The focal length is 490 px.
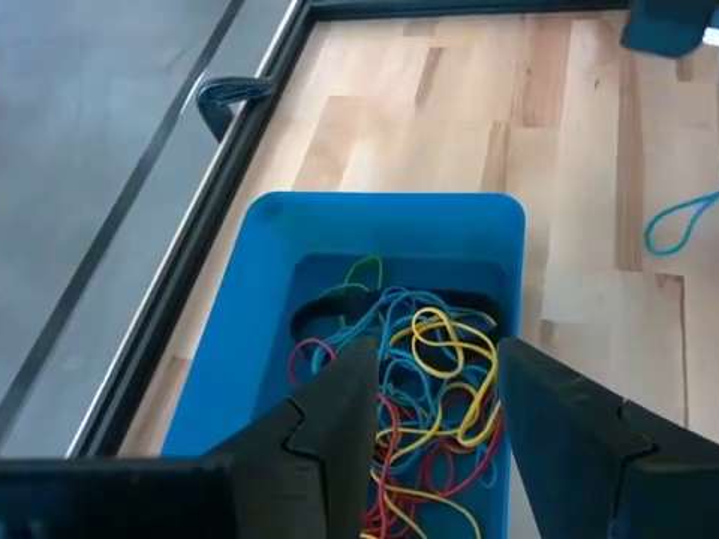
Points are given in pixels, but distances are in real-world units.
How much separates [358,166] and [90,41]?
2.64 metres

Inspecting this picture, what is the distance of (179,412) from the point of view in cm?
28.0

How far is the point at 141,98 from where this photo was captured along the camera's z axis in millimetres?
2134

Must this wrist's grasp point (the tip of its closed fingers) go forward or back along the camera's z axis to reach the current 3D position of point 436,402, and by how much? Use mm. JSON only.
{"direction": "forward", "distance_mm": 179}

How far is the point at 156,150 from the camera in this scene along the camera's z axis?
193.3 centimetres

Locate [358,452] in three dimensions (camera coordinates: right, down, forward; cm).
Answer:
(0.0, 3.0, 8.0)

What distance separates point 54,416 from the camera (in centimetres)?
145.7

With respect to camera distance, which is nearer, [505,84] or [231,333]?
[231,333]

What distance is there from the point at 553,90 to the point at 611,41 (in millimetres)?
79

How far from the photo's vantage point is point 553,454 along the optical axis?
0.07 m

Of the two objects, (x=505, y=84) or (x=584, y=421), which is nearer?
(x=584, y=421)

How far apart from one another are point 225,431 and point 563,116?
0.35 metres

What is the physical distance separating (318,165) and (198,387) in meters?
0.23

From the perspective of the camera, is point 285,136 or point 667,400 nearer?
point 667,400

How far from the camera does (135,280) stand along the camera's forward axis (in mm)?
1632

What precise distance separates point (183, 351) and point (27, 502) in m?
0.36

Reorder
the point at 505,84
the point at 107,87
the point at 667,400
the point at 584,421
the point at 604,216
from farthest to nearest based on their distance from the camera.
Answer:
the point at 107,87 → the point at 505,84 → the point at 604,216 → the point at 667,400 → the point at 584,421

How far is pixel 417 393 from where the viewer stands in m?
0.30

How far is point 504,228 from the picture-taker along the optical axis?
0.31m

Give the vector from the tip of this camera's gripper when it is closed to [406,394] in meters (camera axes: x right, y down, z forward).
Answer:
(0.011, 0.056, 0.186)

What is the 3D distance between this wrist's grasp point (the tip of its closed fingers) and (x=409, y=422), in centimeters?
19.3

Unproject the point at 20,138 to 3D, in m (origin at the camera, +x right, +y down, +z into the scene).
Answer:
(-1.463, -0.567, 2.198)

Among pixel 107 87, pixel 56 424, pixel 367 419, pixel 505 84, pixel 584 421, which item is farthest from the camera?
pixel 107 87

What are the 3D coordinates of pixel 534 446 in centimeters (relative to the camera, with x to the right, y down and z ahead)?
(3.1, 3.1, 8.3)

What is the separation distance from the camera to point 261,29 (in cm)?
214.8

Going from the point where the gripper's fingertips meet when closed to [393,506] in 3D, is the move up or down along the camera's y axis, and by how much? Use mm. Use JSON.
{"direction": "down", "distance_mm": 112}

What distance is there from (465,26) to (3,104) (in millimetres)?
2622
